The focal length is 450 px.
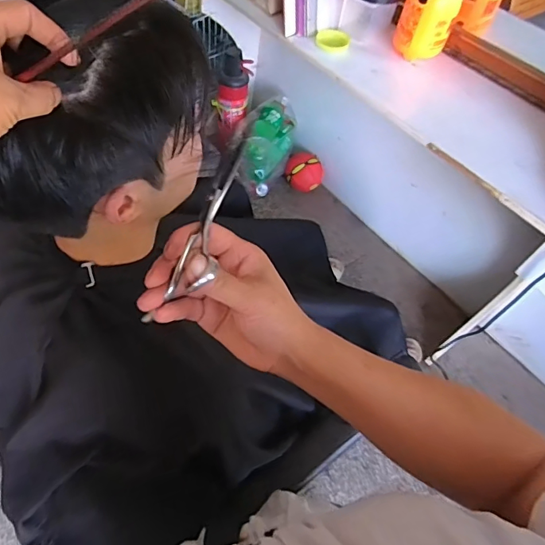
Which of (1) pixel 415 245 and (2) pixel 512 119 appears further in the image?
(1) pixel 415 245

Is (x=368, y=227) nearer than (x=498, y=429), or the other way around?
(x=498, y=429)

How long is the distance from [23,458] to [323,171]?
165.3 cm

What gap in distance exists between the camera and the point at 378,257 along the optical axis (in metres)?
1.74

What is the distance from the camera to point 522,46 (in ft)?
4.72

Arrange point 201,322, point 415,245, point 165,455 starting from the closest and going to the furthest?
point 201,322 < point 165,455 < point 415,245

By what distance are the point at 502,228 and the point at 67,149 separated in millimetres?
1326

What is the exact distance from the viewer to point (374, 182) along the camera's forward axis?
1.73m

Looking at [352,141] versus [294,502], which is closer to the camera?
[294,502]

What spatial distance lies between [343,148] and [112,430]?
5.061 feet

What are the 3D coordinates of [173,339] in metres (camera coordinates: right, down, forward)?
(-0.110, 0.072, 0.484)

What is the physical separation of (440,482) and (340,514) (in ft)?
0.33

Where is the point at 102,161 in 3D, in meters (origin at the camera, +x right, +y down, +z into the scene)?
(-0.118, -0.078, 0.293)

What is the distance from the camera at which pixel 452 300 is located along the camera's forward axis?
5.551 feet

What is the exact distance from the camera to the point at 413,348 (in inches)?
61.18

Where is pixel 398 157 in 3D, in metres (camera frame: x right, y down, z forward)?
(0.425, -0.402, 1.565)

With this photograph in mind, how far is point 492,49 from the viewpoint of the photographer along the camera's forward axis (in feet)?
3.82

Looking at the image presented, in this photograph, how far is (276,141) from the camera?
1.77 meters

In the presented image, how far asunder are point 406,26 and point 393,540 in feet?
3.93

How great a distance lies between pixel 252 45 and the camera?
6.045ft

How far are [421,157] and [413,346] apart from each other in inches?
24.33

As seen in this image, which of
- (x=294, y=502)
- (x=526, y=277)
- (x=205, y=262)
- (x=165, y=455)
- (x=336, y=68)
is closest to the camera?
(x=205, y=262)

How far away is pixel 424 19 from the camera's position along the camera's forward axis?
1088 mm
